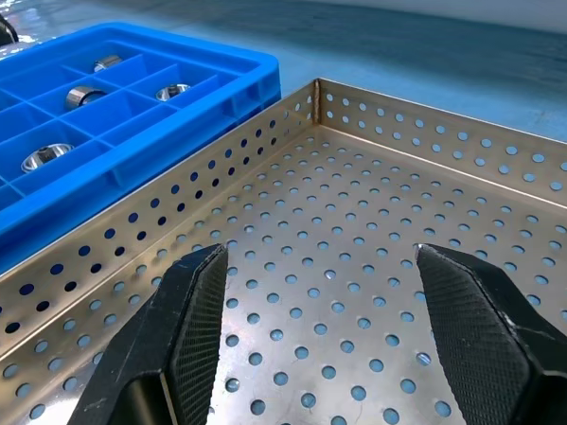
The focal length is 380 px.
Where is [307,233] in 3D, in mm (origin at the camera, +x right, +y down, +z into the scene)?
(14, 13, 229)

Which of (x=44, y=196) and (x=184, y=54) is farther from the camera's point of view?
(x=184, y=54)

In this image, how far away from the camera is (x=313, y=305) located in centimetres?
19.0

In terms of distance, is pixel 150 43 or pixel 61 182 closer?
pixel 61 182

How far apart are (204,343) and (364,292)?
131 mm

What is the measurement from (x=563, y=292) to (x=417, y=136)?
0.133 m

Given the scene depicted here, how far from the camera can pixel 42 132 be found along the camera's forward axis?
10.45 inches

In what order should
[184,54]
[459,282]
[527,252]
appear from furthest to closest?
[184,54] > [527,252] > [459,282]

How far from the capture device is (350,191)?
0.835 feet

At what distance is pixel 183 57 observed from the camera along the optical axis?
0.333 metres

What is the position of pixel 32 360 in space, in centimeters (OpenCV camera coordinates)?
(-12.1, 7.1, 17.6)

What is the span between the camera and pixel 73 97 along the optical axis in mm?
307

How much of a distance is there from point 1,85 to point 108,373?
36.9 cm

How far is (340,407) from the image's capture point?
0.153 metres

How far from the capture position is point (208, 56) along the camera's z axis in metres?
0.311

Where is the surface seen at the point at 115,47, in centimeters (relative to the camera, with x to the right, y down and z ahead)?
(-17.3, -16.9, 37.9)

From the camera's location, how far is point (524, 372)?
0.059 meters

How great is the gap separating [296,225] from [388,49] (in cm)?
28.9

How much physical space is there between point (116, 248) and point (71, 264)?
2.7cm

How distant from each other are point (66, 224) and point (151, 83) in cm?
18.0

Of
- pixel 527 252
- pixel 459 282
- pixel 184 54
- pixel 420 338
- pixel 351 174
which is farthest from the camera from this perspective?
pixel 184 54

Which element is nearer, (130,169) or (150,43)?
(130,169)

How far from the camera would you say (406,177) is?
0.854ft
